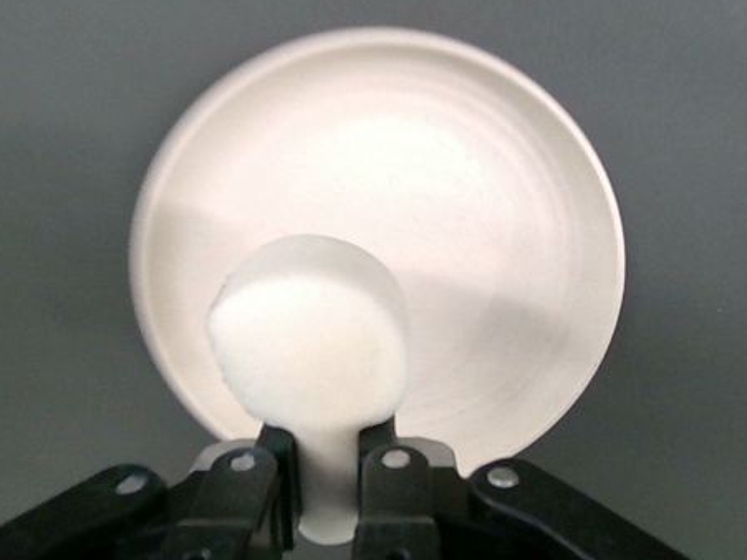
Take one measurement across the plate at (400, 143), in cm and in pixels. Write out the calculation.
Actual size ~ 20.6 cm
Edge pixels: (136, 208), (623, 278)
Apparent size = sqrt((623 - 136)**2 + (278 - 208)**2) = 492 px
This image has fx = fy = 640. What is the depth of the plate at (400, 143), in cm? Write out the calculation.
Distance from the camera = focal length * actual size / apparent size = 640 * 20.6 / 492 = 26.8 cm
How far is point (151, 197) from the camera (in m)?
0.260
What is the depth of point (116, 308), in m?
0.298
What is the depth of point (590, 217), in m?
0.271
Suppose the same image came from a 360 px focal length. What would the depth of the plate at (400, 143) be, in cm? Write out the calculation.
Distance from the camera = focal length * actual size / apparent size = 360 * 20.6 / 492 = 15.1 cm
